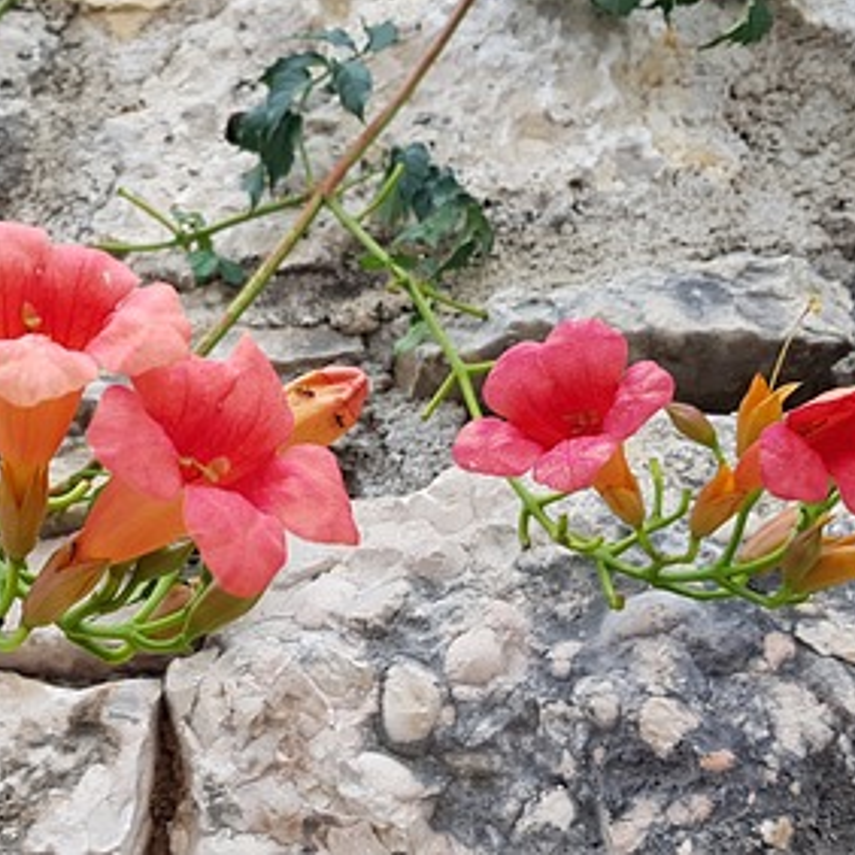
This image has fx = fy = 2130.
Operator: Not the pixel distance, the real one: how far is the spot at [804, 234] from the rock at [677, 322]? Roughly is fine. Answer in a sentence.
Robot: The spot at [804, 234] and the rock at [677, 322] are 6 centimetres apart.
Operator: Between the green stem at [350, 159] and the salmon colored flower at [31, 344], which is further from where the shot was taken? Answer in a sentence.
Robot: Of the salmon colored flower at [31, 344] and the green stem at [350, 159], the one with the larger depth is the green stem.
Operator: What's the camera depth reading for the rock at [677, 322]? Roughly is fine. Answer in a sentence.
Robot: In camera coordinates, the rock at [677, 322] has a depth of 60 centimetres.
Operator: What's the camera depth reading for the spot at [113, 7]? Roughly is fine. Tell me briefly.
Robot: The spot at [113, 7] is at a depth of 77 centimetres.
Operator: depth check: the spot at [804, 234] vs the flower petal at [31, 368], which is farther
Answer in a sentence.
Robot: Ranking the spot at [804, 234] and the flower petal at [31, 368] by depth, the farther comes out as the spot at [804, 234].
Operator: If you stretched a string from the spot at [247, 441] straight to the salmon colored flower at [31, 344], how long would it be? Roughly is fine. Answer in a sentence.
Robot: The spot at [247, 441] and the salmon colored flower at [31, 344] sit about 6 centimetres from each other.
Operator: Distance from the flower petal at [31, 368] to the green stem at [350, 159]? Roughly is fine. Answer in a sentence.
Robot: distance from the green stem at [350, 159] to the flower petal at [31, 368] is roughly 24 centimetres
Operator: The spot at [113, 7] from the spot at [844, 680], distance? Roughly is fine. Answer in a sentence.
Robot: The 3D distance between the spot at [113, 7] and the spot at [844, 680] comes to 39 centimetres.
